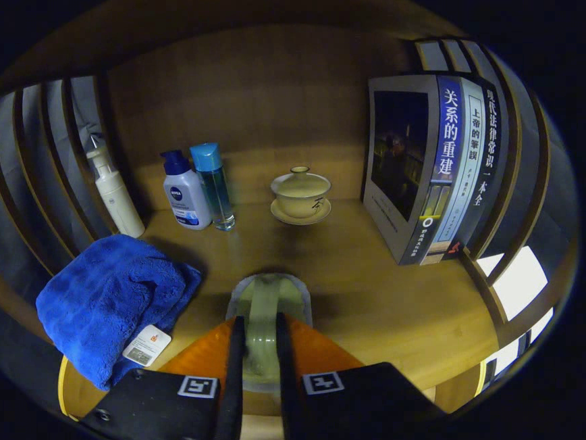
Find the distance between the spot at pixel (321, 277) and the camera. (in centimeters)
23.9cm
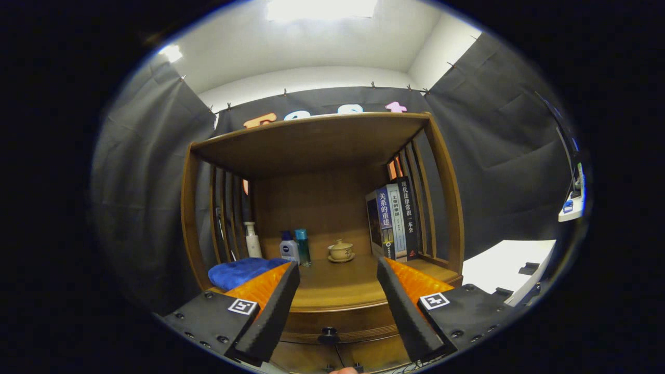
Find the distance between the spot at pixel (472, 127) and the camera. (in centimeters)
88.4cm
